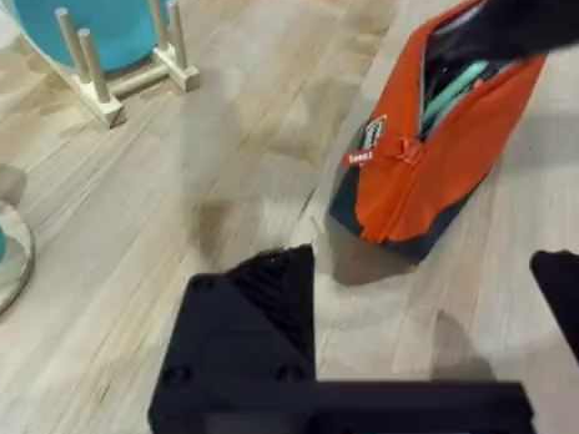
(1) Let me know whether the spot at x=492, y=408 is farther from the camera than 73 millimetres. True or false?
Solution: True
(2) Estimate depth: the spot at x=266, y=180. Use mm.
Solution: Looks like 339 millimetres.
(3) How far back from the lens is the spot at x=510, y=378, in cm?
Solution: Somewhere near 28.0 centimetres.
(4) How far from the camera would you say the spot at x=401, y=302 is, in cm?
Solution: 29.9 centimetres.
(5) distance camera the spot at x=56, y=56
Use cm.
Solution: It's 33.0 centimetres away.
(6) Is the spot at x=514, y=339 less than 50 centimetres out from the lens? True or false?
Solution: True
